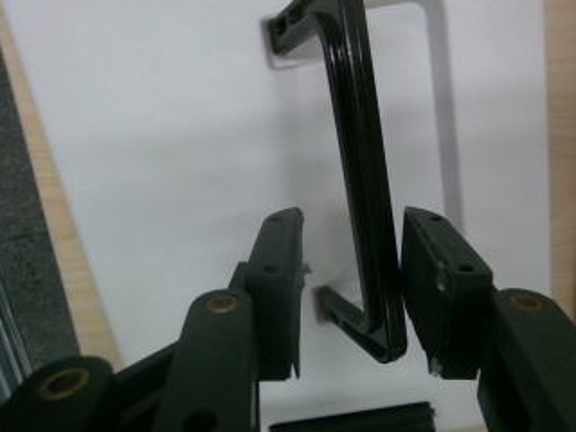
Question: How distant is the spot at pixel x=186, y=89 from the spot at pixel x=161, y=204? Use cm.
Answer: 4 cm

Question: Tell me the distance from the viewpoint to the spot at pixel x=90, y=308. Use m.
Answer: 0.18 m

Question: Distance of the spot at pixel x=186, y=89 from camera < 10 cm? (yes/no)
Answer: No

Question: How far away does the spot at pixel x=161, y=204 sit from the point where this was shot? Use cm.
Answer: 15 cm

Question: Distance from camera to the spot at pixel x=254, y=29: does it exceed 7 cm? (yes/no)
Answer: Yes

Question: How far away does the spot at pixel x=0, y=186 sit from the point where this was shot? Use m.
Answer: 0.87 m

